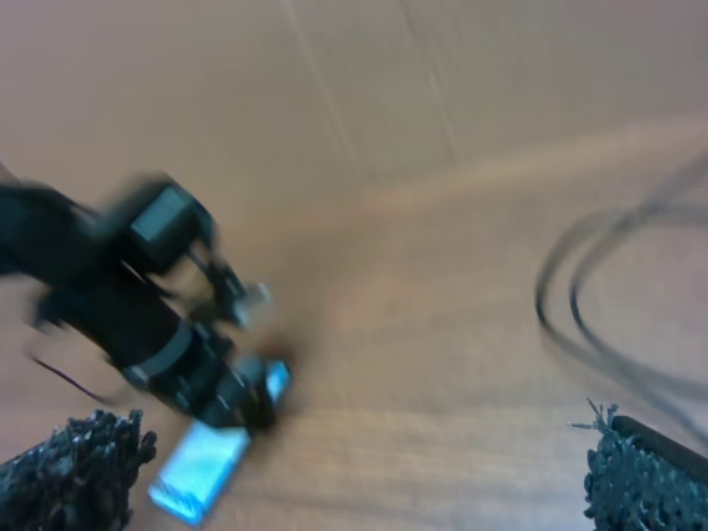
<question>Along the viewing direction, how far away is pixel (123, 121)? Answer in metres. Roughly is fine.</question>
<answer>About 0.75 m</answer>
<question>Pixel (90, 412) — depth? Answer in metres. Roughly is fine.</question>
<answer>About 0.58 m</answer>
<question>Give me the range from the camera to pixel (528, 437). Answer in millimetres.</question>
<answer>About 335 mm</answer>
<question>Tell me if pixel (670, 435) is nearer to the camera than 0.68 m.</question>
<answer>Yes</answer>
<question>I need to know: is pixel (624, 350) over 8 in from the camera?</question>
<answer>Yes</answer>
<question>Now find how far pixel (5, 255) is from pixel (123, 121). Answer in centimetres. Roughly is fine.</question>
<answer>About 52 cm</answer>
